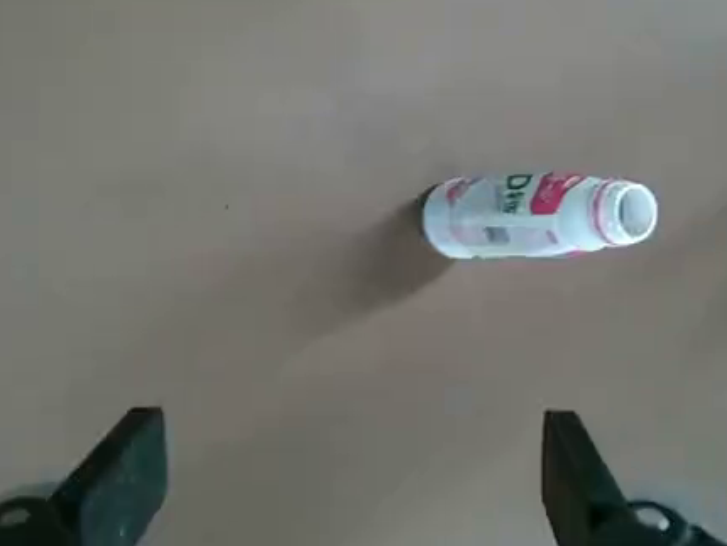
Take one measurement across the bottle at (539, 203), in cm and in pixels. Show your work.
Actual span ≈ 5.5 cm
Opposite edges: (539, 172), (541, 255)
Span in the image = √((541 - 539)² + (255 - 172)²) = 83 px
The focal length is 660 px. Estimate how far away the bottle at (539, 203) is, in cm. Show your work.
Depth = focal length · actual span / span in the image = 660 · 5.5 / 83 = 43.7 cm
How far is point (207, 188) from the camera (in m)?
0.47
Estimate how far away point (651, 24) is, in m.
0.67
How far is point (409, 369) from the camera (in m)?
0.54
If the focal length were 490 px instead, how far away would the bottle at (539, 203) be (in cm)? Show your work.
Depth = focal length · actual span / span in the image = 490 · 5.5 / 83 = 32.5 cm
